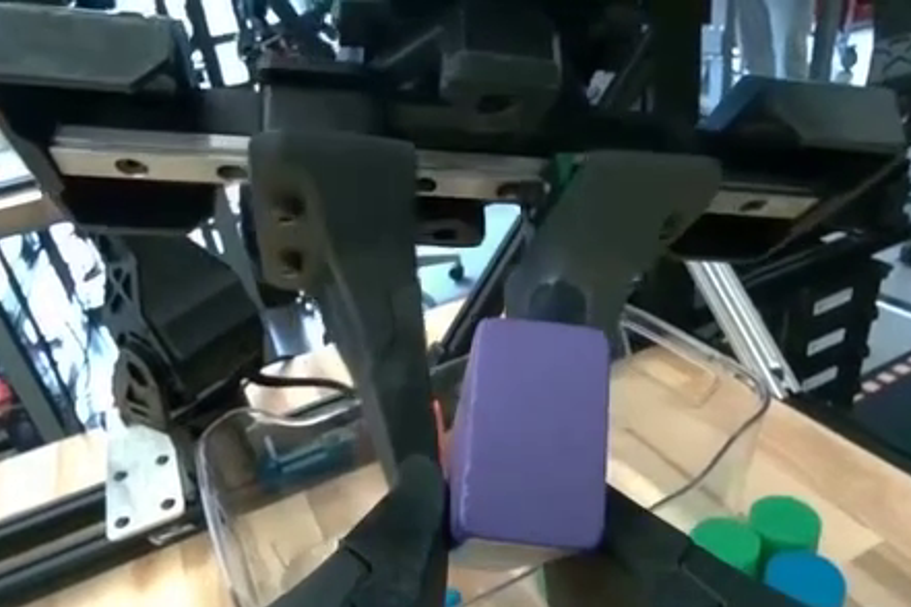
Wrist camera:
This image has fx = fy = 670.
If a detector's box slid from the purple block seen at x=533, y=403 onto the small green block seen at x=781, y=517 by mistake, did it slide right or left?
right
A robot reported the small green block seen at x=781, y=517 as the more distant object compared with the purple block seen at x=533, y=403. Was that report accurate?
yes
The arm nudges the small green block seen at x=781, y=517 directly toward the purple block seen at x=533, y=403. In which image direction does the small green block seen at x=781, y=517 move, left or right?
left
